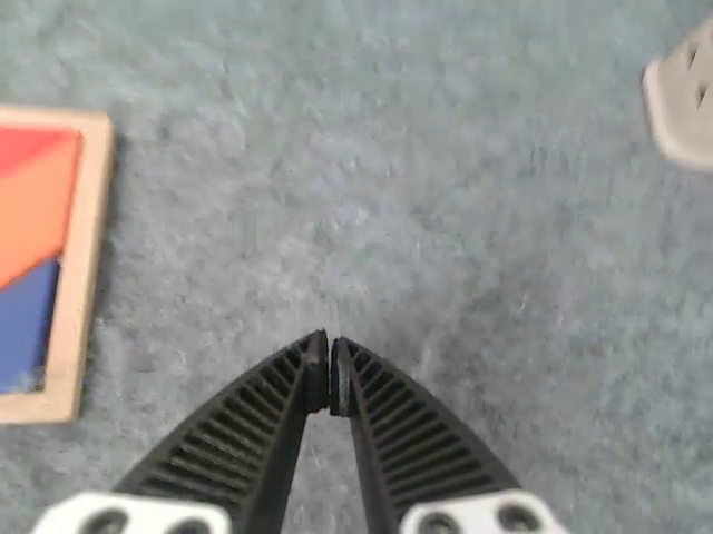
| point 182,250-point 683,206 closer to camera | point 182,250 |
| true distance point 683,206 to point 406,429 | 222 millimeters |
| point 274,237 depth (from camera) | 206 millimeters |
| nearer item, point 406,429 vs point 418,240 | point 406,429 |
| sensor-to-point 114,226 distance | 196 millimeters |
